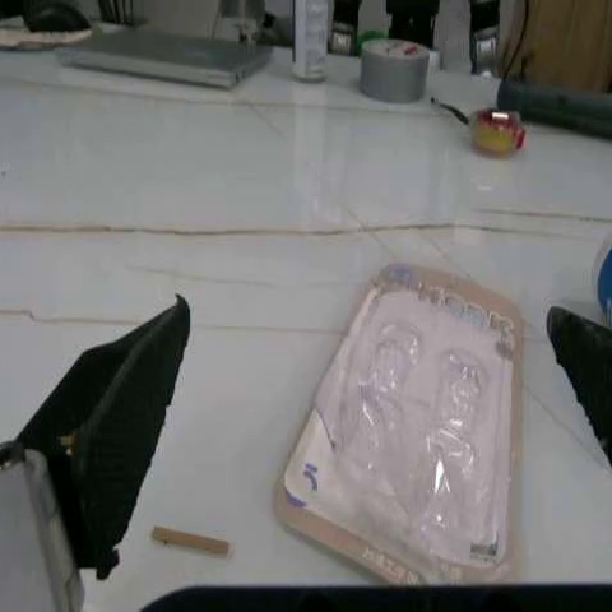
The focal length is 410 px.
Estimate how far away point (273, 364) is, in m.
0.263
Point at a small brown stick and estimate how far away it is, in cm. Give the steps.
Pixel: (190, 542)
Edges: (152, 533), (228, 549)
Span in the image = √((228 - 152)² + (549 - 533)²) = 78 px
Real span ≈ 3.6 cm
Distance = focal length × real span / span in the image = 410 × 3.6 / 78 = 18.9 cm
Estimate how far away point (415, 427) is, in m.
0.235
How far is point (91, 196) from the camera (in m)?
0.393
